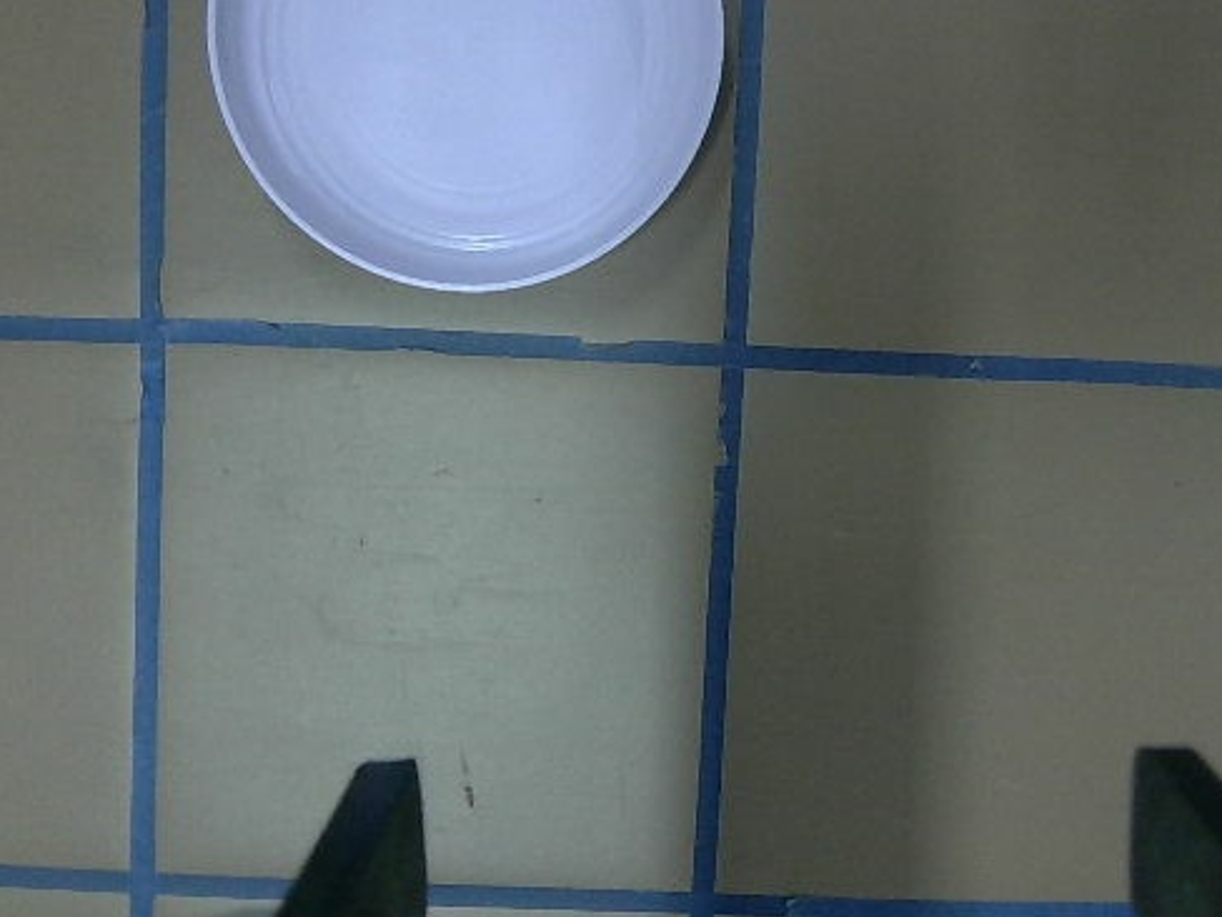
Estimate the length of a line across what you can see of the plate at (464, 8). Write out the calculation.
Physical size ~ 20.1 cm
Edges: (209, 30), (722, 30)
Size in pixels = 722 - 209 = 513 px
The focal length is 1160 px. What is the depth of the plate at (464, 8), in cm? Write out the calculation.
Depth = focal length * physical size / size in pixels = 1160 * 20.1 / 513 = 45.5 cm
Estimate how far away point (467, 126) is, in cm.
47.5
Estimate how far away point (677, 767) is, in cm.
50.7
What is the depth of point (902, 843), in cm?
51.2
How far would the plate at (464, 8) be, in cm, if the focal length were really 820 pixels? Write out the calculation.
Depth = focal length * physical size / size in pixels = 820 * 20.1 / 513 = 32.1 cm
